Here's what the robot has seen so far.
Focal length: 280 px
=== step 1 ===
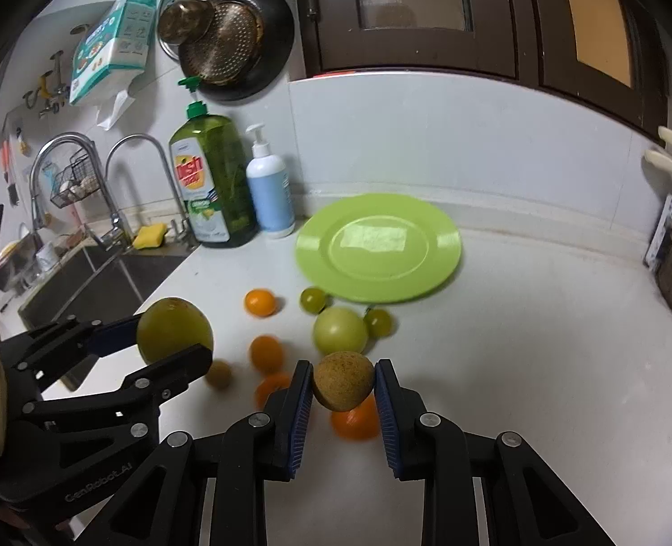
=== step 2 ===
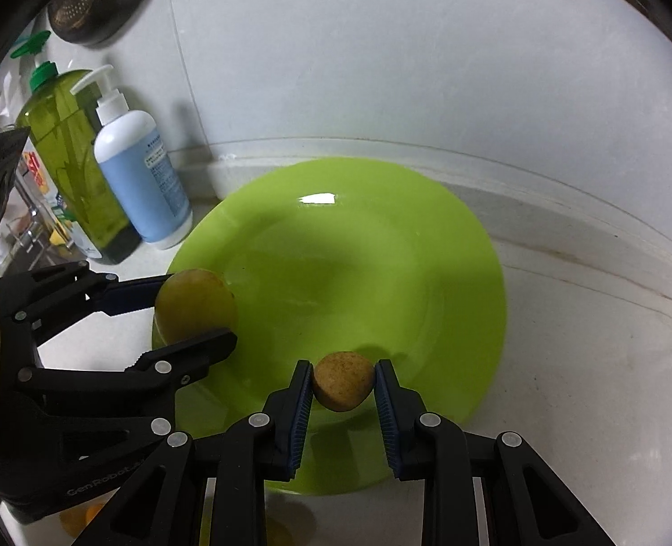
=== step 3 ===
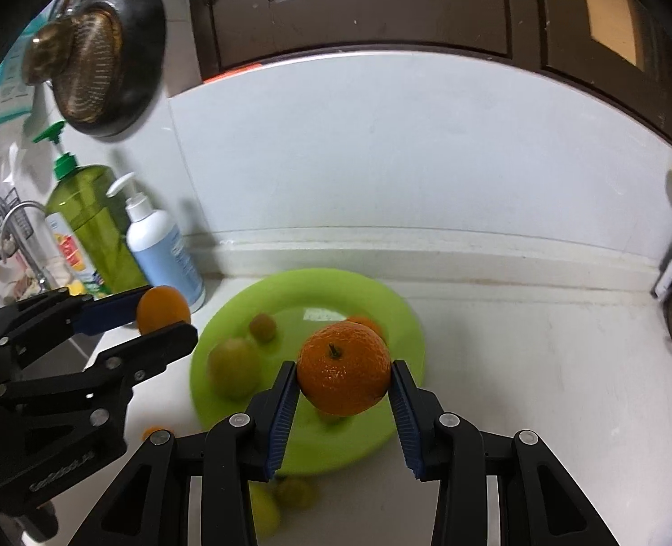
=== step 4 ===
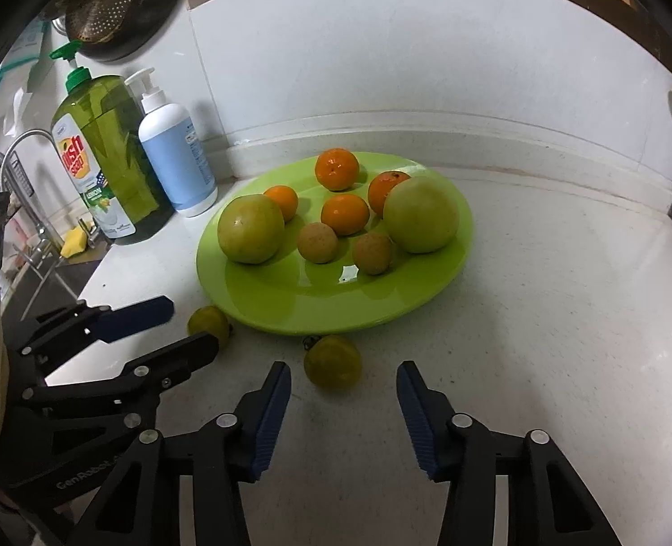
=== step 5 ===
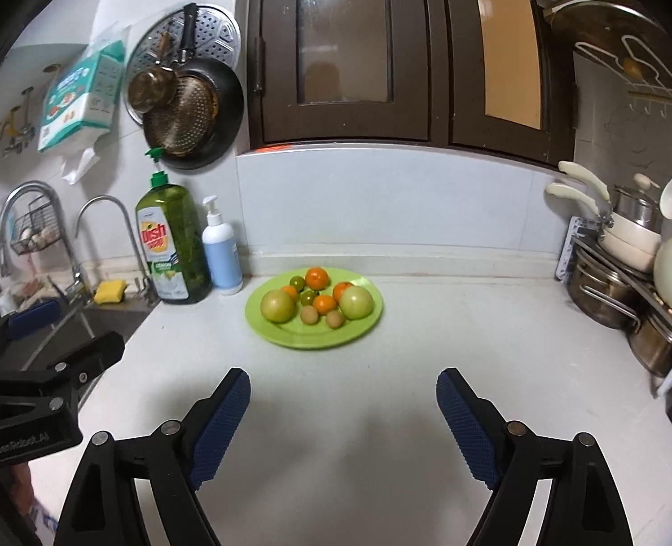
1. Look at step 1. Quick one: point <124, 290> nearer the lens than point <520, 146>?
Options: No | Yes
No
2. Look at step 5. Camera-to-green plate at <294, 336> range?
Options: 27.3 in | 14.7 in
14.7 in
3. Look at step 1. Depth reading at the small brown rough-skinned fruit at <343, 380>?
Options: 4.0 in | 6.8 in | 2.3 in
4.0 in
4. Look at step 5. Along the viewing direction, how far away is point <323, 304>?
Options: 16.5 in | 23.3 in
16.5 in
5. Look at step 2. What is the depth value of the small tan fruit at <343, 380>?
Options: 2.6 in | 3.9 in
3.9 in
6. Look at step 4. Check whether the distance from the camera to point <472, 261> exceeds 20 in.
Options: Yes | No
No
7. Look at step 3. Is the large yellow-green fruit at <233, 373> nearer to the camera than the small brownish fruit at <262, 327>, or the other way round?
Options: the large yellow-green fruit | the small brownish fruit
the large yellow-green fruit
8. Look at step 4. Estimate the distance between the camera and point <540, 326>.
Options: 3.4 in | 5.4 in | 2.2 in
5.4 in
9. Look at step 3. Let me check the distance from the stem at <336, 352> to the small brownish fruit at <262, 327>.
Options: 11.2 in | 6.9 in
6.9 in
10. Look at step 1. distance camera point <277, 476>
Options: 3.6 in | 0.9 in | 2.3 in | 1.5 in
2.3 in
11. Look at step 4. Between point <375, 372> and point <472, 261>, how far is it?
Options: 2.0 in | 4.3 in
4.3 in
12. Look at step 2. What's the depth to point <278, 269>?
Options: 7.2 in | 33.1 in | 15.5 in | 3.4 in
7.2 in
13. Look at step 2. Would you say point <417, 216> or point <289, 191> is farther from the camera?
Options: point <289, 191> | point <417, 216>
point <289, 191>
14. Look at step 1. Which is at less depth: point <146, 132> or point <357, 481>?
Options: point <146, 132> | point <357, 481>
point <357, 481>
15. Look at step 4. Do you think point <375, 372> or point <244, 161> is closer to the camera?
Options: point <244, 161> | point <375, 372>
point <375, 372>
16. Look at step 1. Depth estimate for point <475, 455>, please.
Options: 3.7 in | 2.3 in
2.3 in
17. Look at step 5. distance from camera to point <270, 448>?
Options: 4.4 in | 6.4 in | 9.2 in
9.2 in
